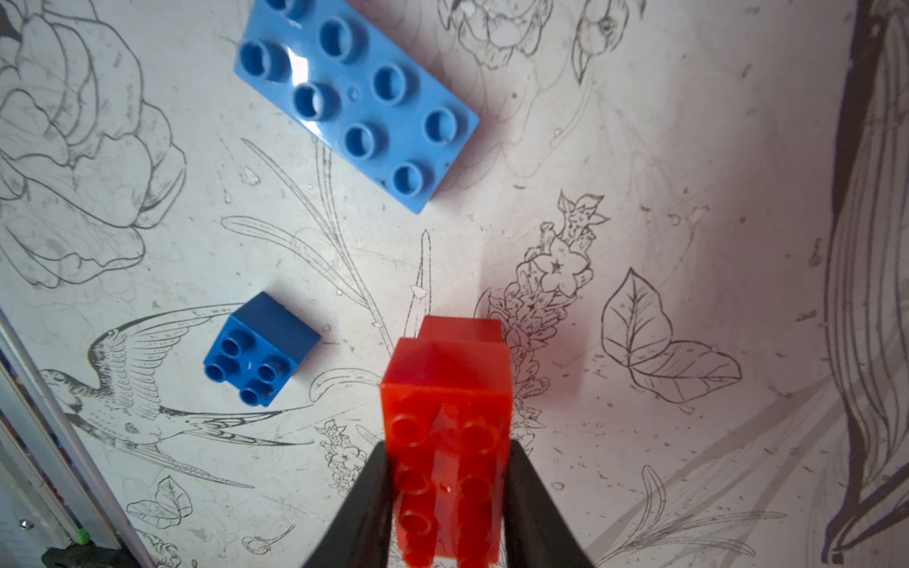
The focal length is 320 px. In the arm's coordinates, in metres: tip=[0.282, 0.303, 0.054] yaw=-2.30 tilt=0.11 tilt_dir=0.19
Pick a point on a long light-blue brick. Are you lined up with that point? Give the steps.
Long light-blue brick: pixel (353, 98)
Where the gripper would land: (448, 460)
Offset right in the image: about -0.030 m
Offset up in the image: about 0.092 m
Image right, in the arm's axes = (cos(yaw), sin(yaw)) = (cos(-2.30), sin(-2.30)) = (-0.666, -0.746)
Image up, in the arm's axes = (-sin(yaw), cos(yaw)) = (0.746, -0.666)
Move = offset right * image right + offset up * image up = -0.030 * (-0.666, -0.746) + 0.092 * (0.746, -0.666) = (0.089, -0.039) m
Target = tip + move = (0.282, 0.303) + (0.089, -0.039) = (0.371, 0.264) m
Distance to move = sqrt(0.089^2 + (-0.039)^2) = 0.097 m
Lined up (within 0.02 m)? 0.097 >= 0.02, so no
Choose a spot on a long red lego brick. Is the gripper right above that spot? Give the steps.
Long red lego brick: pixel (446, 394)
Where the gripper would land: (448, 460)
Offset right in the image: about 0.000 m
Offset up in the image: about 0.030 m
Image right, in the arm's axes = (cos(yaw), sin(yaw)) = (cos(-2.30), sin(-2.30)) = (-0.666, -0.746)
Image up, in the arm's axes = (-sin(yaw), cos(yaw)) = (0.746, -0.666)
Move = offset right * image right + offset up * image up = 0.000 * (-0.666, -0.746) + 0.030 * (0.746, -0.666) = (0.022, -0.020) m
Target = tip + move = (0.282, 0.303) + (0.022, -0.020) = (0.304, 0.283) m
Distance to move = sqrt(0.022^2 + (-0.020)^2) = 0.030 m
Lined up (within 0.02 m)? 0.030 >= 0.02, so no
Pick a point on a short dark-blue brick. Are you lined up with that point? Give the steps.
Short dark-blue brick: pixel (261, 348)
Where the gripper would land: (448, 460)
Offset right in the image: about -0.077 m
Offset up in the image: about 0.010 m
Image right, in the arm's axes = (cos(yaw), sin(yaw)) = (cos(-2.30), sin(-2.30)) = (-0.666, -0.746)
Image up, in the arm's axes = (-sin(yaw), cos(yaw)) = (0.746, -0.666)
Move = offset right * image right + offset up * image up = -0.077 * (-0.666, -0.746) + 0.010 * (0.746, -0.666) = (0.059, 0.051) m
Target = tip + move = (0.282, 0.303) + (0.059, 0.051) = (0.341, 0.354) m
Distance to move = sqrt(0.059^2 + 0.051^2) = 0.078 m
Lined up (within 0.02 m)? 0.078 >= 0.02, so no
